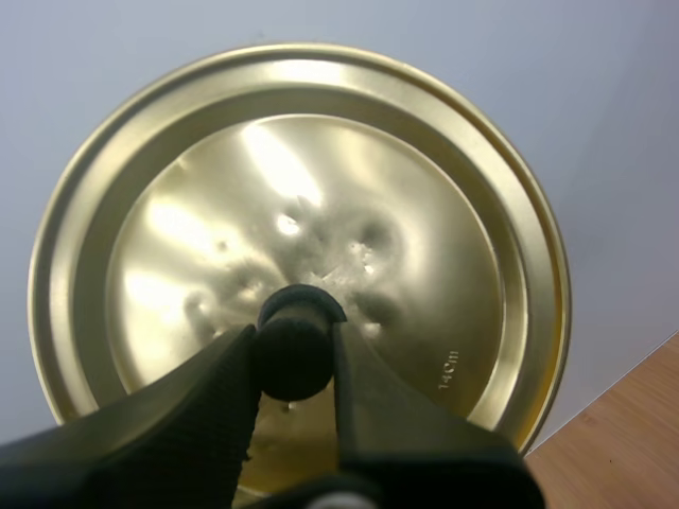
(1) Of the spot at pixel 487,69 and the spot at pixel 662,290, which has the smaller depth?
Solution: The spot at pixel 487,69
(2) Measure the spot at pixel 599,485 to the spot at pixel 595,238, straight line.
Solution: Roughly 274 millimetres
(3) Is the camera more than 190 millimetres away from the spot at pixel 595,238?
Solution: Yes
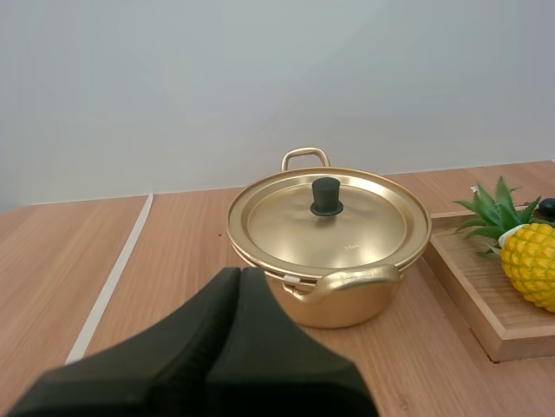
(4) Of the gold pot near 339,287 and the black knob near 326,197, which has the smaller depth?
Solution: The gold pot
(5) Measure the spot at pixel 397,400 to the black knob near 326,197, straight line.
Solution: Roughly 152 millimetres
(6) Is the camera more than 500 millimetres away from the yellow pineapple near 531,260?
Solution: No
